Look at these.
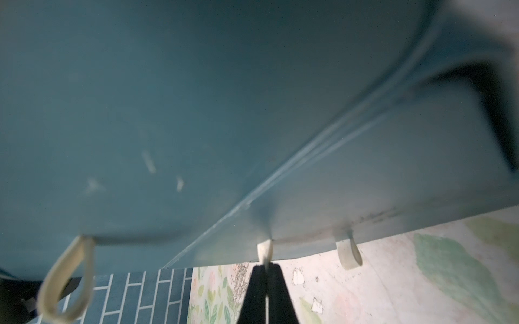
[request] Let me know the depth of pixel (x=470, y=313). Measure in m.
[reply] 0.105
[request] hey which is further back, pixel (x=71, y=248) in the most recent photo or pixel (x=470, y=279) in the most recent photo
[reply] pixel (x=470, y=279) in the most recent photo
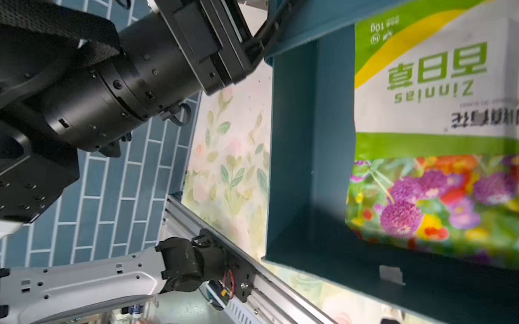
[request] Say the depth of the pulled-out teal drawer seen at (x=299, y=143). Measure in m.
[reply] 0.233
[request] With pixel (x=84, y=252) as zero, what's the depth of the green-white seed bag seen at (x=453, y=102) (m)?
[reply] -0.524
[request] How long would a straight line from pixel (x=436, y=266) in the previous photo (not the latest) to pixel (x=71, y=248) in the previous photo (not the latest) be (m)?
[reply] 0.195
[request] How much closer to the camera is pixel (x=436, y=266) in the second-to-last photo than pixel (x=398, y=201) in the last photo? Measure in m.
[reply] 0.060
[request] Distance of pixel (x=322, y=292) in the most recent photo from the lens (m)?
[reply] 0.390
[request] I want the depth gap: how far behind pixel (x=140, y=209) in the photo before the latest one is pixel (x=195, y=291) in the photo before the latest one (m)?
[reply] 0.471
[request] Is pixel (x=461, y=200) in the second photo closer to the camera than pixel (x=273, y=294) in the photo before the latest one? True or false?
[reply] False.
